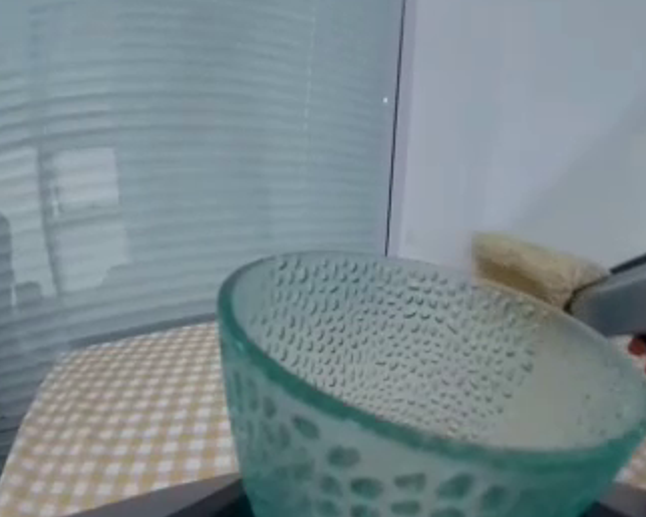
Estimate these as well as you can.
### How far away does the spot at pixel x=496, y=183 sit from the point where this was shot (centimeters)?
Close to 58.0 cm.

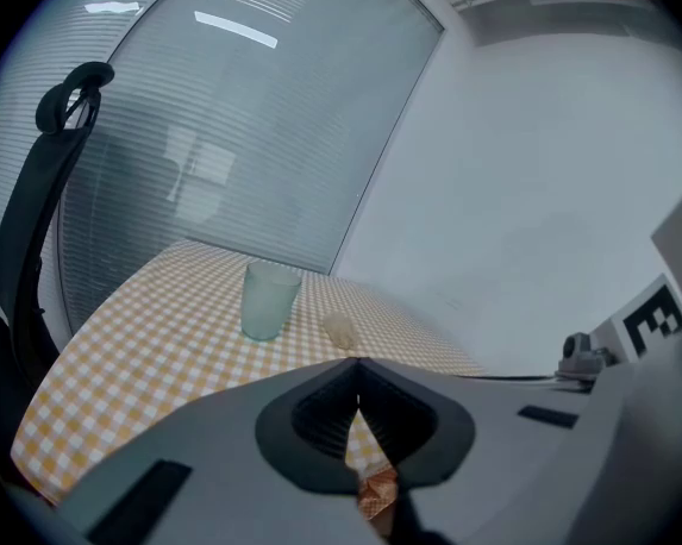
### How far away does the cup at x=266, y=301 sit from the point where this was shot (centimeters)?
Close to 21.7 cm.

